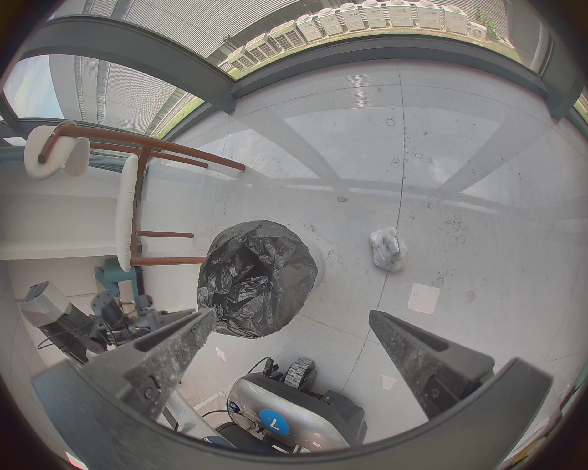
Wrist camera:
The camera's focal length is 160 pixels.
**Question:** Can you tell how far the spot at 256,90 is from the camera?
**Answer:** Around 62.9 centimeters.

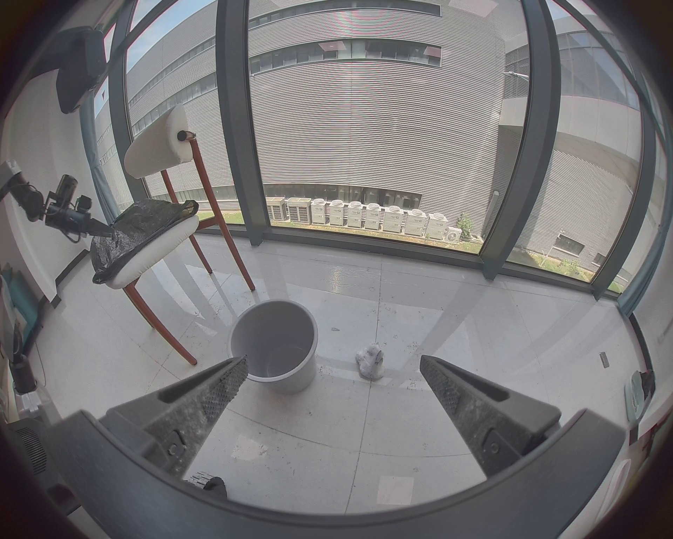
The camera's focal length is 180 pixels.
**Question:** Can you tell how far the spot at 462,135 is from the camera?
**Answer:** Around 61.3 centimeters.

